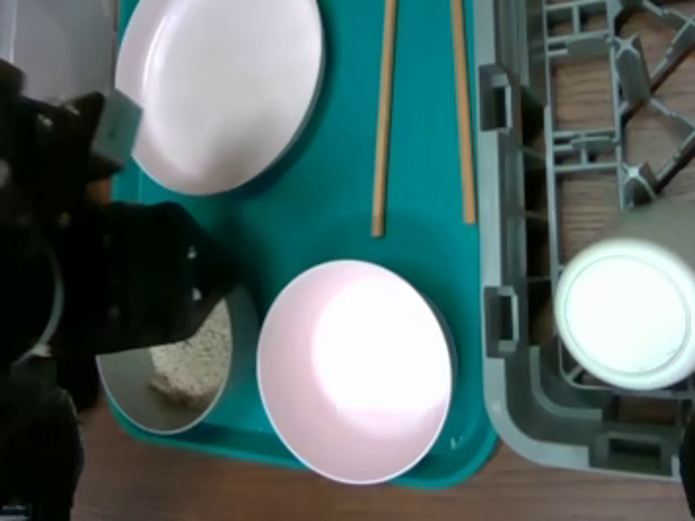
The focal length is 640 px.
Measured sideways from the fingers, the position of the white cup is 3.9 inches to the right.
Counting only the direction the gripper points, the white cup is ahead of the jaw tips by 4.6 inches.
